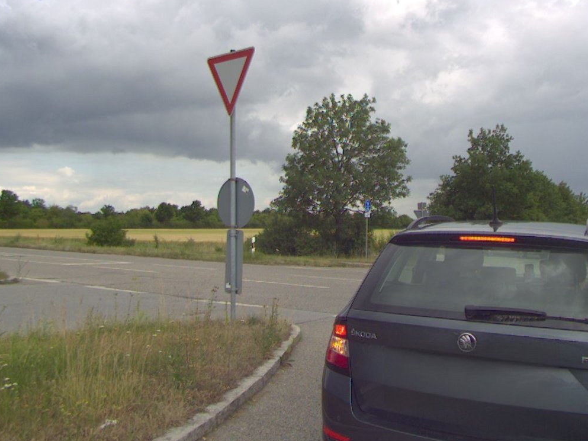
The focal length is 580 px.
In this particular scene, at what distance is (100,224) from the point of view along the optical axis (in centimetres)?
3990

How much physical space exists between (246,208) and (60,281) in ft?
23.2

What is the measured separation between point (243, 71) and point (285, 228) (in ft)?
86.0

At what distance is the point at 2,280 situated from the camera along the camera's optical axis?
12140 millimetres

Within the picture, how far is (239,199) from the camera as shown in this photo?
6.94m

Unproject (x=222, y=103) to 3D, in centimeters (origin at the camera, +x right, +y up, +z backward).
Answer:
(-86, 137, -707)

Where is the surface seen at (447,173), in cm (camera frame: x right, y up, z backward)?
(1174, 348, -4427)

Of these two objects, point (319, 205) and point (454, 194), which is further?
point (454, 194)

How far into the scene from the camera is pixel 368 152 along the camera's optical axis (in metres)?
30.3

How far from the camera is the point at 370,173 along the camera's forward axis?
3013 cm

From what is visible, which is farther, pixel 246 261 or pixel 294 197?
pixel 294 197

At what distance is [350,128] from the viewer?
30.0m

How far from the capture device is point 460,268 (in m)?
4.31

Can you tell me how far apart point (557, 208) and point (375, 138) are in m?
41.4

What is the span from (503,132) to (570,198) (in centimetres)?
3189

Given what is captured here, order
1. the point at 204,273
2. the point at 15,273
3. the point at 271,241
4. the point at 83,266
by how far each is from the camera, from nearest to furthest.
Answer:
the point at 15,273, the point at 204,273, the point at 83,266, the point at 271,241

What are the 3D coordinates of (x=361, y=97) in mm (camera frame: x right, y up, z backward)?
(3746, 6544, -32019)

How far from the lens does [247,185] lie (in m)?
7.05

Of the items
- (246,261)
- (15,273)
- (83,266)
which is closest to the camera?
(15,273)

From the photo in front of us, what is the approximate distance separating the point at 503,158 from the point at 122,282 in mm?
36369

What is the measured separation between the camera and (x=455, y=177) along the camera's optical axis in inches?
1724

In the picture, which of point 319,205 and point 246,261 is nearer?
point 246,261

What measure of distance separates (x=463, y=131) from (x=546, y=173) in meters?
25.9
